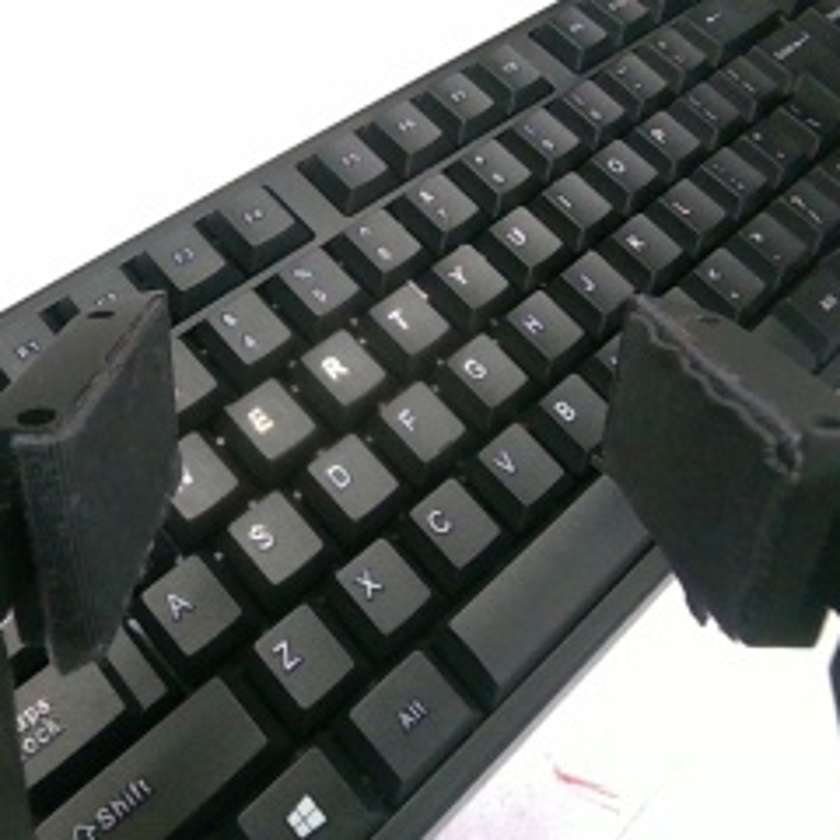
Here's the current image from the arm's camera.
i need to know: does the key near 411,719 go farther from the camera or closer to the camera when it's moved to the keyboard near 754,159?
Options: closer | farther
farther
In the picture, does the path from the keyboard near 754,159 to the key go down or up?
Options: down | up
down
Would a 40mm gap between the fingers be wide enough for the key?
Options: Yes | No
Yes
